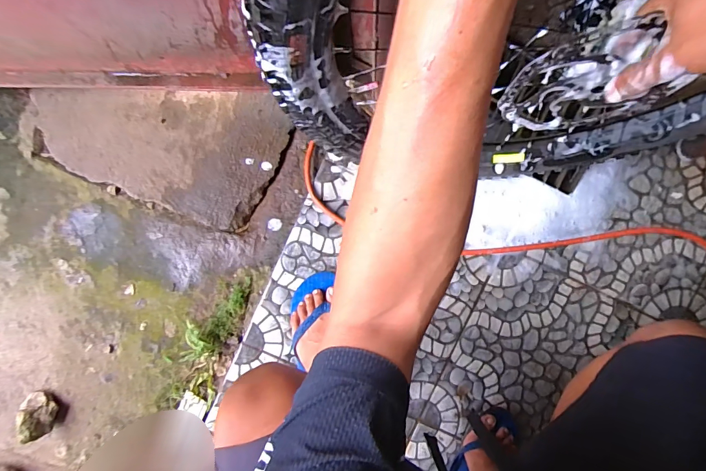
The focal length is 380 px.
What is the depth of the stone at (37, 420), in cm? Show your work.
Edges: (35, 391), (35, 440)
Real size ~ 10.0 cm
Size in the image = 440 - 391 = 49 px
Distance from the camera = focal length * real size / size in the image = 380 * 10.0 / 49 = 77.6 cm
